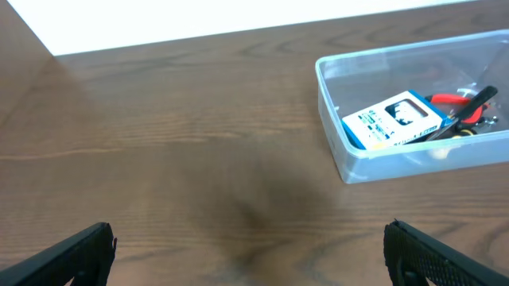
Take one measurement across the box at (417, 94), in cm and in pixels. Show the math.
Real size ≈ 19.5 cm
Opposite edges: (410, 44), (428, 171)
Size in pixels = √((428 - 410)² + (171 - 44)²) = 128 px
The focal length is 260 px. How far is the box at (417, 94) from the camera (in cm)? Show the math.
Depth = focal length · real size / size in pixels = 260 · 19.5 / 128 = 39.6 cm
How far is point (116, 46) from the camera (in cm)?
68.4
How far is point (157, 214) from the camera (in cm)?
38.1
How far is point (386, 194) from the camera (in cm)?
35.9
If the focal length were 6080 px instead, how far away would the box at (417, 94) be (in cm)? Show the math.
Depth = focal length · real size / size in pixels = 6080 · 19.5 / 128 = 926.2 cm
